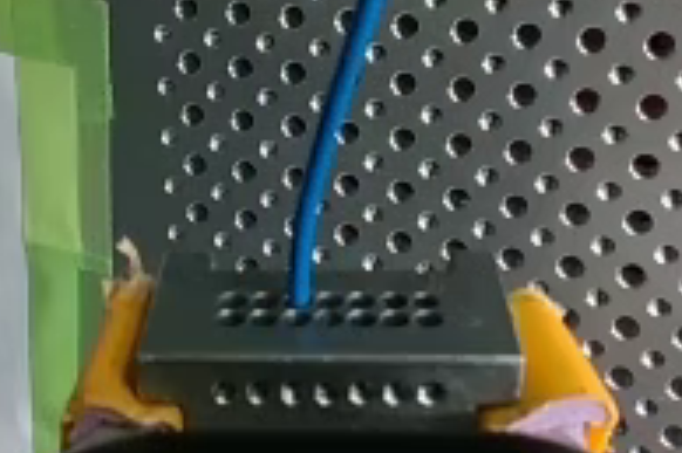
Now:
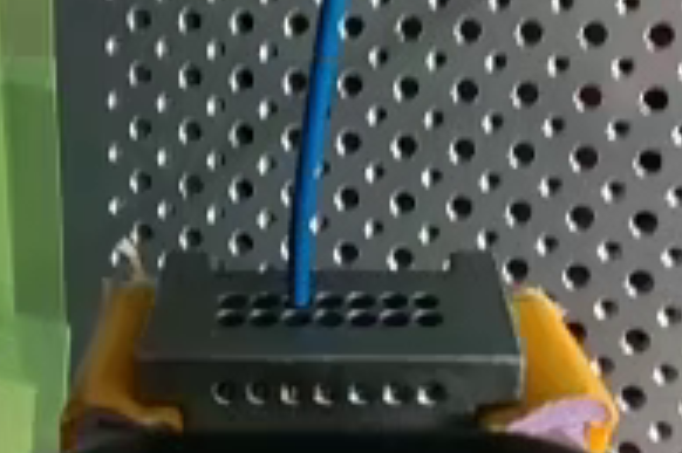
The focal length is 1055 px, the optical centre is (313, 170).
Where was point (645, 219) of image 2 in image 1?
out of view
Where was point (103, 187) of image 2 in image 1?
out of view
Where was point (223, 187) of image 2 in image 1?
out of view
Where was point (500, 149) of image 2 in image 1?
out of view
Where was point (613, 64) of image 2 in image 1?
out of view
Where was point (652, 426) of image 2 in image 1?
out of view
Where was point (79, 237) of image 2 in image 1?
out of view
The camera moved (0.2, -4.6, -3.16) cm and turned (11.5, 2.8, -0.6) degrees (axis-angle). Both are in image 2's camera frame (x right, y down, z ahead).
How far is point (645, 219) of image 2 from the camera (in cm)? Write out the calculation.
Same point in image 1: out of view, so can't triangulate
Depth by eye ≈ 35.1 cm
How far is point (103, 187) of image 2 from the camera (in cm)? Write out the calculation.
Same point in image 1: out of view, so can't triangulate
Depth by eye ≈ 40.1 cm
